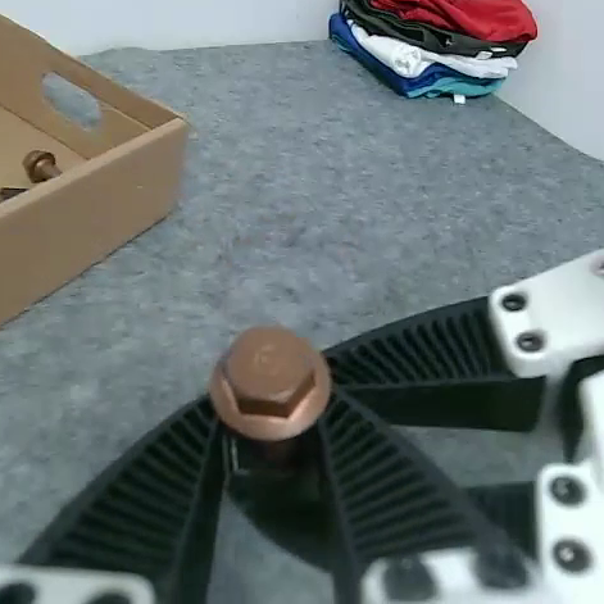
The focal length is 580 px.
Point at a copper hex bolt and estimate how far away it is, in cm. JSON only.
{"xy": [41, 167], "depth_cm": 35.3}
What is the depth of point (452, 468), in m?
0.298
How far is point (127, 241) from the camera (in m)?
0.348
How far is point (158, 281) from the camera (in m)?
0.333
